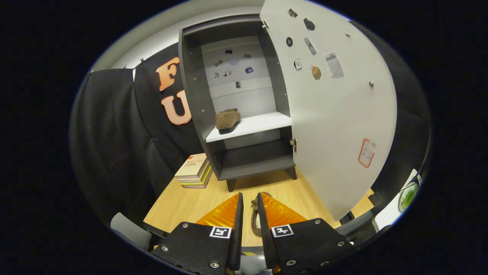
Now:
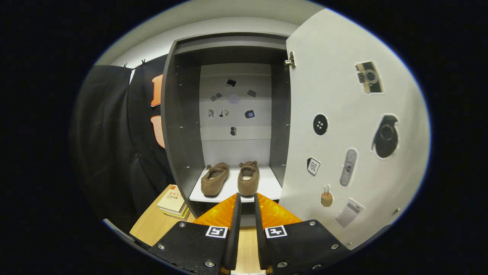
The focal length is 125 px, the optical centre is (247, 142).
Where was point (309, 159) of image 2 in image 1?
[295, 63]
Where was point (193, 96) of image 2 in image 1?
[200, 66]
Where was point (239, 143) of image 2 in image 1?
[245, 94]
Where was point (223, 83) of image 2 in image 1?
[222, 53]
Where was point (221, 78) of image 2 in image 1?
[220, 50]
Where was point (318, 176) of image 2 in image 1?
[305, 68]
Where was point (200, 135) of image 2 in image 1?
[210, 94]
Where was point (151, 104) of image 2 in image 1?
[160, 89]
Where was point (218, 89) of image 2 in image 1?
[219, 58]
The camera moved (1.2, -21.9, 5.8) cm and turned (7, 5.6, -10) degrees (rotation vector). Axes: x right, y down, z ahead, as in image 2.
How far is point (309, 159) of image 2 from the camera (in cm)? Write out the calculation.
Same point in image 1: (295, 63)
Lens distortion: too large to triangulate
Depth by eye ≈ 22.8 cm
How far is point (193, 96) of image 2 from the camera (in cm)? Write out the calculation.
Same point in image 1: (200, 66)
Lens distortion: too large to triangulate
Depth by eye ≈ 45.3 cm
